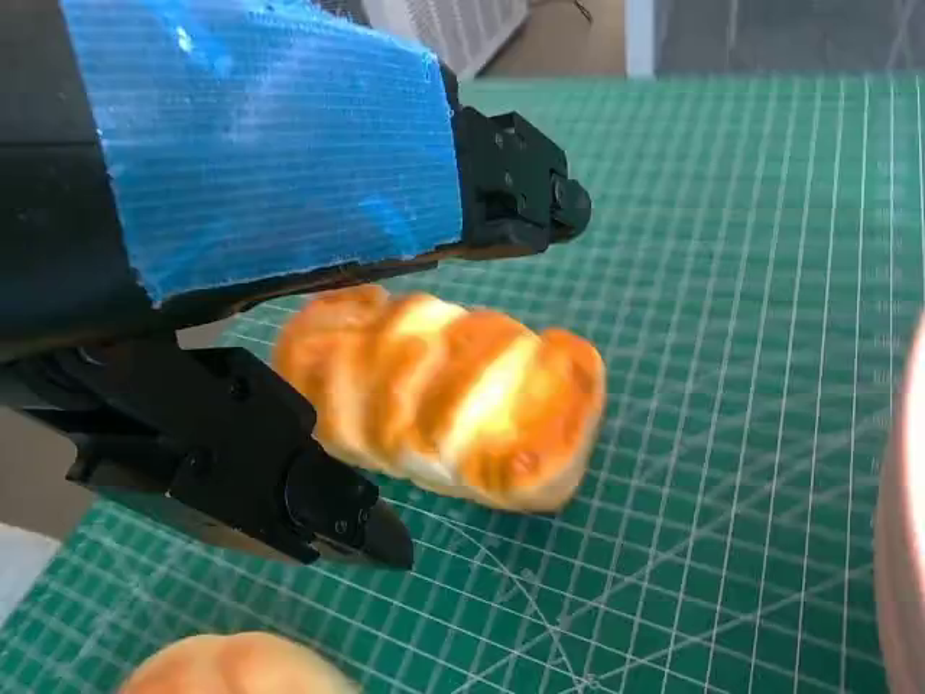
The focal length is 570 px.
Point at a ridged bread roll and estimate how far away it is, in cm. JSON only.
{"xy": [444, 396], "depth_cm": 16.1}
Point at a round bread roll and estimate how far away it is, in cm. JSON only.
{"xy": [255, 661], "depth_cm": 13.7}
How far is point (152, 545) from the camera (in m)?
0.204
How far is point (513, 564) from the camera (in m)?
0.170
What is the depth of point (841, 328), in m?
0.191
